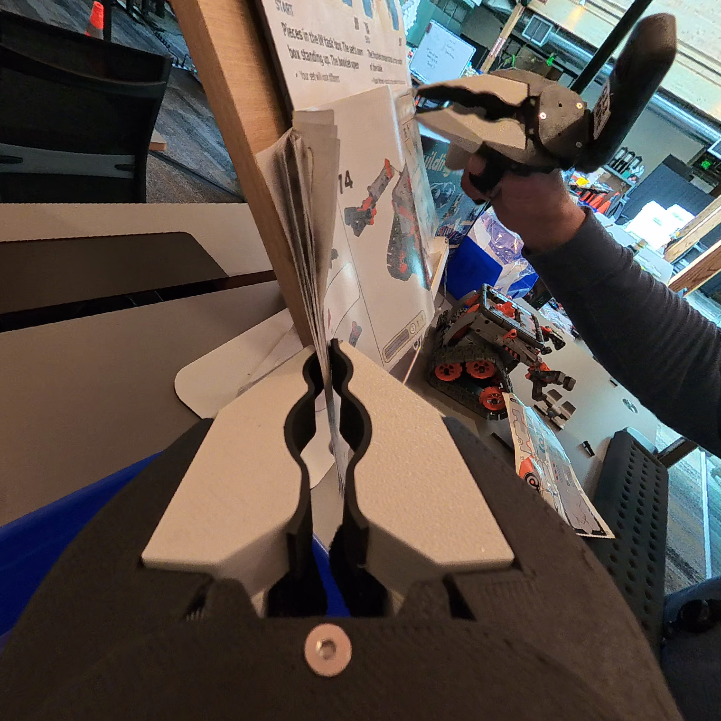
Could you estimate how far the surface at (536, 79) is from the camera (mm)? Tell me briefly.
It's 389 millimeters away.
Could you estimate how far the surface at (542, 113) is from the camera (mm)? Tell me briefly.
It's 379 millimeters away.
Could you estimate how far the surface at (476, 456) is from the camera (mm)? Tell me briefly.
It's 85 millimeters away.
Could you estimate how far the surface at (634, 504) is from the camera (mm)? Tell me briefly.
It's 540 millimeters away.
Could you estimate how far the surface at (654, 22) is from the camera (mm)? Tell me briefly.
It's 310 millimeters away.
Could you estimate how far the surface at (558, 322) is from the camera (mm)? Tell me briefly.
It's 1641 millimeters away.
